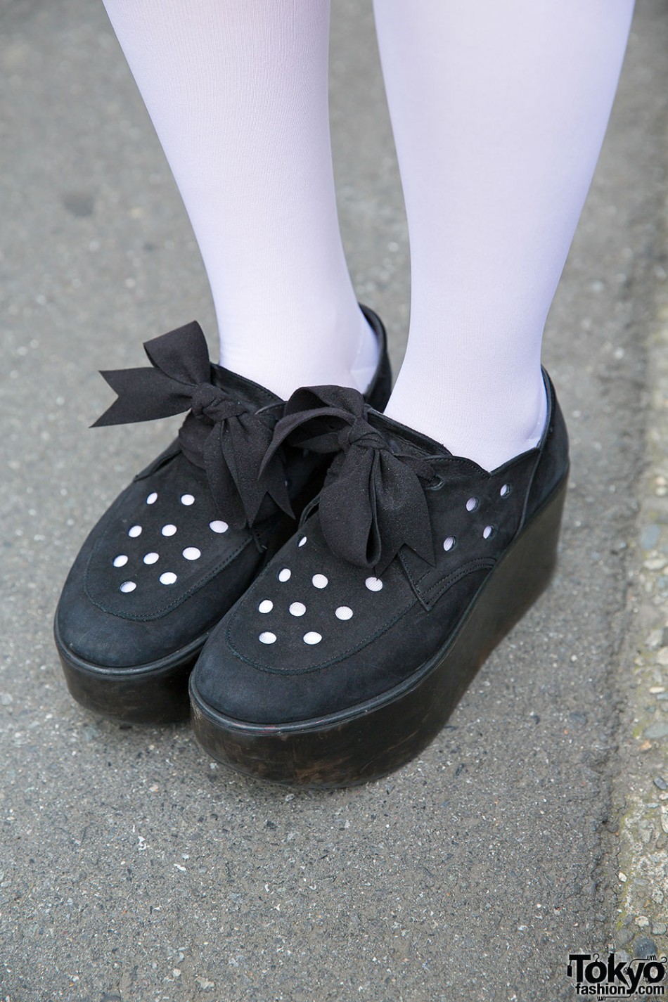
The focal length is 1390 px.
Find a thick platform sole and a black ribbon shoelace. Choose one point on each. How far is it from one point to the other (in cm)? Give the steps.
Thick platform sole: pixel (401, 705), depth ≈ 60.0 cm
Black ribbon shoelace: pixel (208, 410), depth ≈ 62.9 cm
Gap in the image plane ≈ 15.5 cm
Depth gap = 62.9 - 60.0 = 2.9 cm
Total distance = √(gap in the image plane² + depth gap²) = √(15.5² + 2.9²) = 15.8 cm
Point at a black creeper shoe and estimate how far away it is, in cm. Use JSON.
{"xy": [183, 530], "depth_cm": 63.4}
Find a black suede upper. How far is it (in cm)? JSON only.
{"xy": [365, 608], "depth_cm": 59.9}
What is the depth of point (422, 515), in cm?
58.9
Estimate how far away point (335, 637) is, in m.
0.59
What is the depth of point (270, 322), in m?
0.65
